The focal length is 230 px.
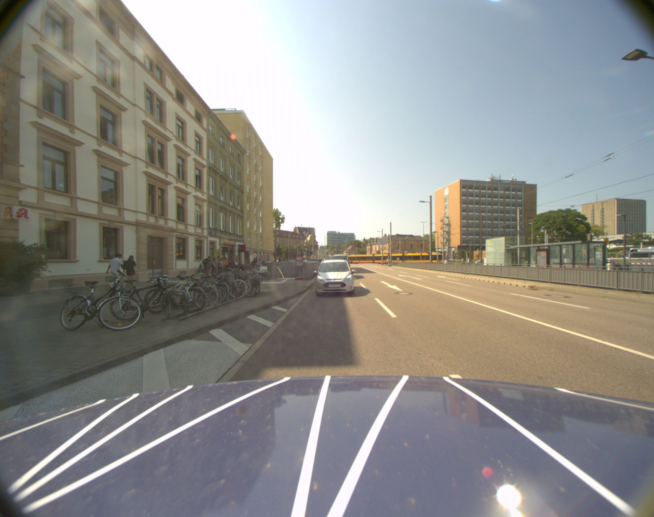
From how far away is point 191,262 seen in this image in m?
21.1

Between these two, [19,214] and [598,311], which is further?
[19,214]

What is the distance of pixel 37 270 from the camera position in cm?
939

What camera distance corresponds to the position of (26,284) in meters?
9.13

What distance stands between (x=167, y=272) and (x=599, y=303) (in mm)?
24422

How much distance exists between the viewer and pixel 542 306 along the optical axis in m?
7.83

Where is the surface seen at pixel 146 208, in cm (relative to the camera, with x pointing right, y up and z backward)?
(-1258, 364, -1595)

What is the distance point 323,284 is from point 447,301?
4.84m

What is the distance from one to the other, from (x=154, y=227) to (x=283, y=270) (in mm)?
9808

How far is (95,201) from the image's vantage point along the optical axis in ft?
41.6

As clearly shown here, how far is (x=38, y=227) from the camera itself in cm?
1025

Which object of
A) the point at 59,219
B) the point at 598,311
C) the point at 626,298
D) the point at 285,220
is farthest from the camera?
the point at 285,220

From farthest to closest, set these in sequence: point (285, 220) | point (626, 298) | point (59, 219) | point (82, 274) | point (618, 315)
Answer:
1. point (285, 220)
2. point (82, 274)
3. point (59, 219)
4. point (626, 298)
5. point (618, 315)

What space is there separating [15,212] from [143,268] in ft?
23.1

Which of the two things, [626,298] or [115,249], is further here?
[115,249]

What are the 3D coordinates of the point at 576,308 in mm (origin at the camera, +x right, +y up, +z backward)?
(8139, -1542, -7534)

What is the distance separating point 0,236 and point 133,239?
604cm

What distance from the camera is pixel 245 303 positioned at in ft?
27.6

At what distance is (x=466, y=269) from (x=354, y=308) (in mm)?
16152

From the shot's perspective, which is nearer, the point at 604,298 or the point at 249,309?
the point at 249,309

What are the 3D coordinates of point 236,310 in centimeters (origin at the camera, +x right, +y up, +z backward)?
(-289, -155, -723)

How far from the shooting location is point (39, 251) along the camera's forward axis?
366 inches

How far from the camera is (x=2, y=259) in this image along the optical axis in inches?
329
